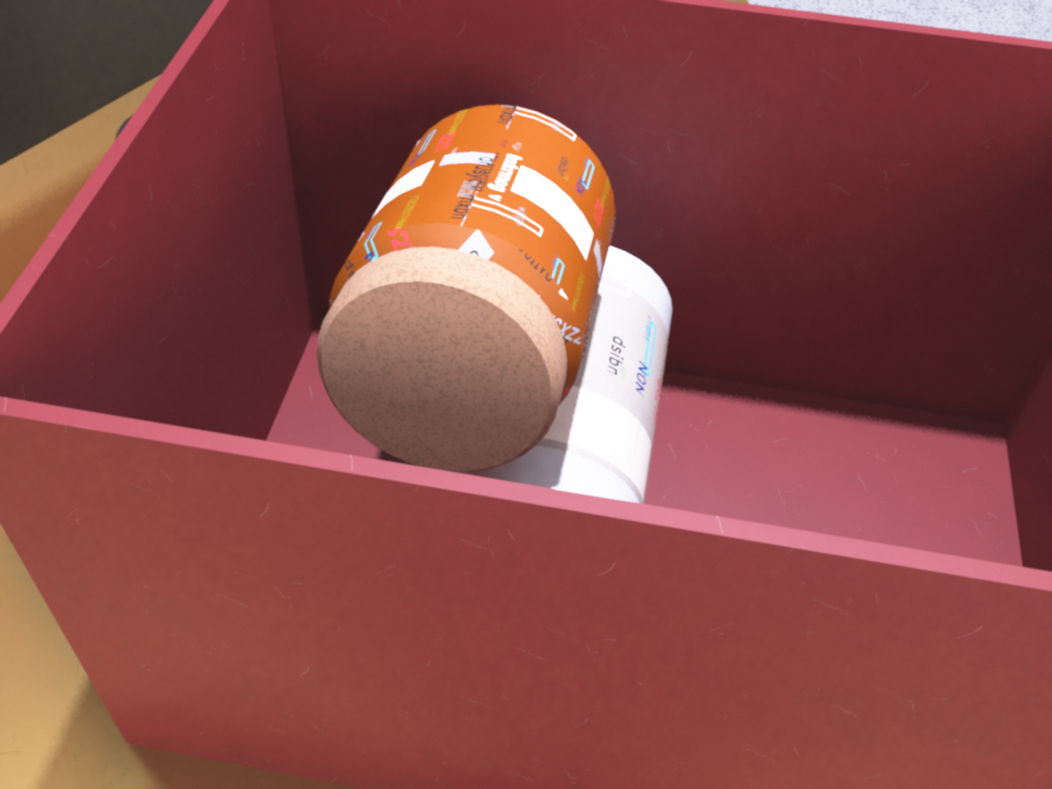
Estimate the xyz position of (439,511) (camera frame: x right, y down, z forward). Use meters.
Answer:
(-0.018, 0.024, 0.227)

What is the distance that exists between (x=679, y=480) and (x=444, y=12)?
0.634ft

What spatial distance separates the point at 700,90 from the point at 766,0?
231.0cm

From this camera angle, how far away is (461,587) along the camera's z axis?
0.249m

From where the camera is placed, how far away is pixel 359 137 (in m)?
0.406

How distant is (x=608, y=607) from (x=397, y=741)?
0.107m

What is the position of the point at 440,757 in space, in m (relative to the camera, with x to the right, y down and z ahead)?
(-0.025, 0.105, 0.322)

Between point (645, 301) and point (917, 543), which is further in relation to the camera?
point (917, 543)

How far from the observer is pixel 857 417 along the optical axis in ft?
1.498

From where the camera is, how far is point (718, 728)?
0.277m

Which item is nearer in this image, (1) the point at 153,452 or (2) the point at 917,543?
(1) the point at 153,452

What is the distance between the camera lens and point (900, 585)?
21.8 centimetres

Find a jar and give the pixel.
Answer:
(471, 292)

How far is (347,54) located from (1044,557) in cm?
30.0

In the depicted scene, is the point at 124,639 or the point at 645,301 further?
the point at 645,301

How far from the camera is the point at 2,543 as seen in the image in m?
0.407

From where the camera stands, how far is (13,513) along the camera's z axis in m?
0.260

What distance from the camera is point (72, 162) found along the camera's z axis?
1.811ft
